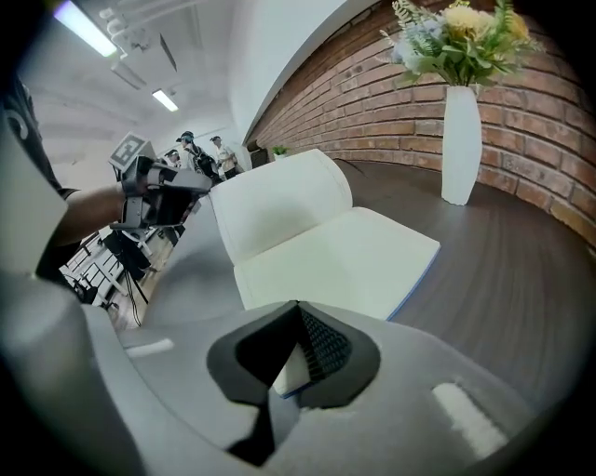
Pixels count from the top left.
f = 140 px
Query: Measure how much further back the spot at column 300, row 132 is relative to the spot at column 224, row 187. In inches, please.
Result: Approx. 31.7 inches
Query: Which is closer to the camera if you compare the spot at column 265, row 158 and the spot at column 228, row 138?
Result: The spot at column 265, row 158
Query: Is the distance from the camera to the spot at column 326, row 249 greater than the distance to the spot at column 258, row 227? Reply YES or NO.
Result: NO
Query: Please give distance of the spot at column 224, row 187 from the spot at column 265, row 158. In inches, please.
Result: Approx. 88.7 inches
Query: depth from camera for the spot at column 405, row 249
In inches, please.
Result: Approx. 5.1 inches
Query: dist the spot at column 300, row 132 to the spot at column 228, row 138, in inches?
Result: Approx. 139.1 inches
